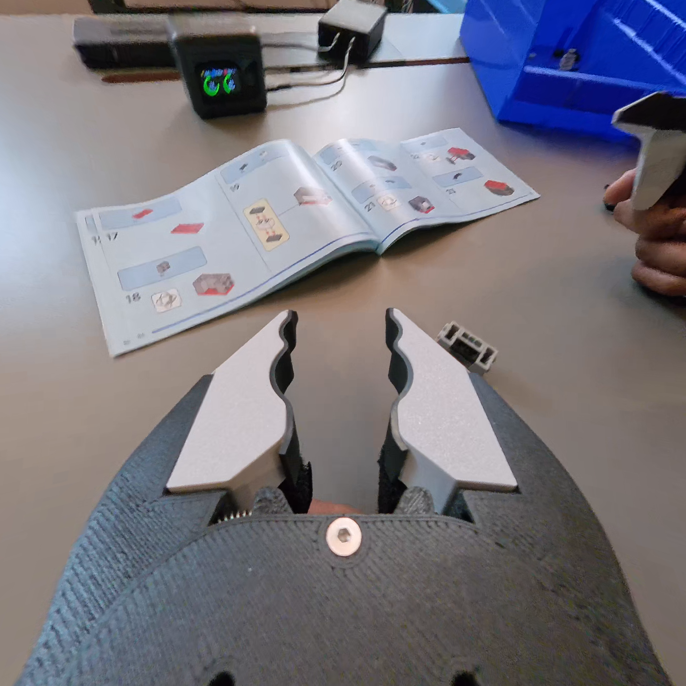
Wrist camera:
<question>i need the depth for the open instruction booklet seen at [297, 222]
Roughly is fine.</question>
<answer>That's 8 inches.</answer>
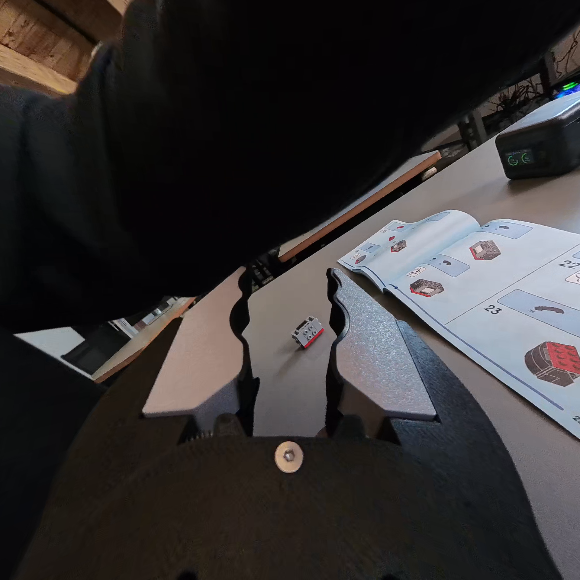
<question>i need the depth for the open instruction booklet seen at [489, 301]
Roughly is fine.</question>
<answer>That's 7 inches.</answer>
